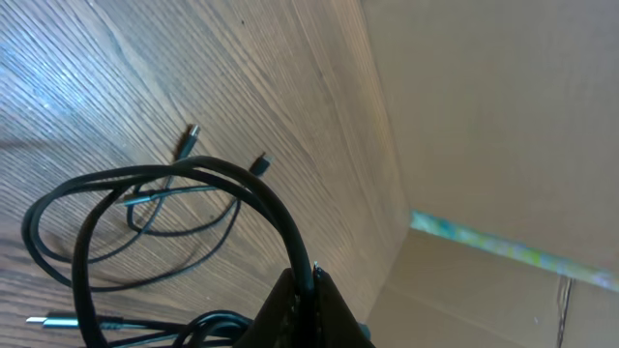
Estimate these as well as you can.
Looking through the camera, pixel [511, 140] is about 60 cm away.
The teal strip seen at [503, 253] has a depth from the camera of 89 cm.
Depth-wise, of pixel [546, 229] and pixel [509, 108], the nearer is pixel [509, 108].
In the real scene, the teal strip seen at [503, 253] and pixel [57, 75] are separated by 103 cm, point to point.
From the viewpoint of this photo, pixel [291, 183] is 50 cm away.
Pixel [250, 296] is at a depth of 48 cm.
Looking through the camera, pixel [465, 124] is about 63 cm away.
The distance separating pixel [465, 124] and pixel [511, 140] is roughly 9 cm.
